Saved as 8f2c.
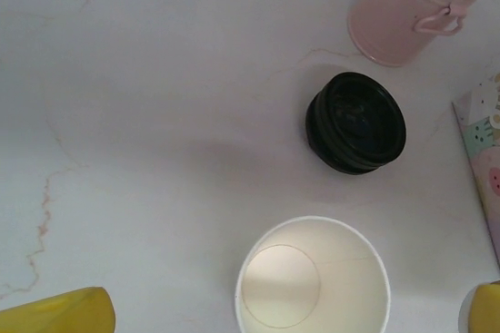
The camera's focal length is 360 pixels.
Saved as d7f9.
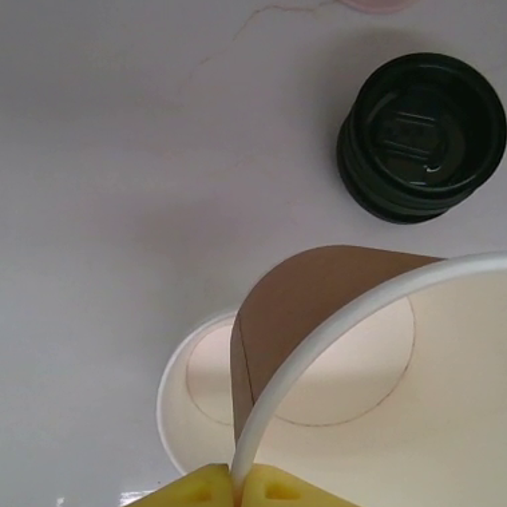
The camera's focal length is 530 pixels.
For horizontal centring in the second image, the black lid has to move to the left.
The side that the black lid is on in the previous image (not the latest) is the right.
